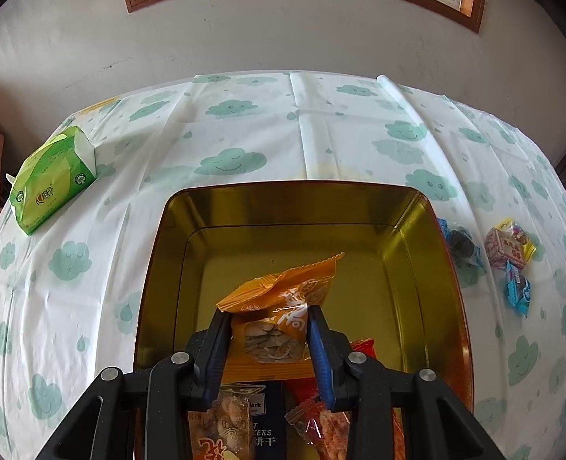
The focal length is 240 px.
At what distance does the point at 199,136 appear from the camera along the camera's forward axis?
0.262 m

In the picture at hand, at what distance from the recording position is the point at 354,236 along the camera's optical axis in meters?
0.188

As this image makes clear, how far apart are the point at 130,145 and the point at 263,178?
198 millimetres

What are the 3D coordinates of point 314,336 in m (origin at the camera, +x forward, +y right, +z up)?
(0.092, 0.014, -0.043)

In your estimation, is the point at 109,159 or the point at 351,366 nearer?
the point at 351,366

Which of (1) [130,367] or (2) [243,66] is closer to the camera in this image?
(1) [130,367]

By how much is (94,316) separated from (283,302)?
0.165 metres

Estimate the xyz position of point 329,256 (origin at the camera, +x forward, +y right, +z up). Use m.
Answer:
(0.179, 0.034, -0.019)

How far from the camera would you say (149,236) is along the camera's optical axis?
0.186 metres

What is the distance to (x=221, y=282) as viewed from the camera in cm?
16.6

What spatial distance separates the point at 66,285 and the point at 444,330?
313 millimetres

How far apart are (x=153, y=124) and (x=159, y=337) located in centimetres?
29.2

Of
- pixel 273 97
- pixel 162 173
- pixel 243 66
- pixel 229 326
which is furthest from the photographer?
pixel 243 66

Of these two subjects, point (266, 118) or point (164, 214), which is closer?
point (164, 214)

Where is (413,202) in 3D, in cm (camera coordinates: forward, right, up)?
(15.6, 9.4, 2.1)

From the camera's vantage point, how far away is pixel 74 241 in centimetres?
18.3

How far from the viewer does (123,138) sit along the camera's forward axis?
276 millimetres

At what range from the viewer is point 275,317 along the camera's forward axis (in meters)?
0.100

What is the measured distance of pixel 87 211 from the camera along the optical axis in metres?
0.203

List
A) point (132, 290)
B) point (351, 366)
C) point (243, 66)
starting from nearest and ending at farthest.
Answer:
point (351, 366) → point (132, 290) → point (243, 66)

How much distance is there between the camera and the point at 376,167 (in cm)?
23.5

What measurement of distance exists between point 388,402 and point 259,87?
399 mm

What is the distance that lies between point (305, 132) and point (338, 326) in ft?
0.682
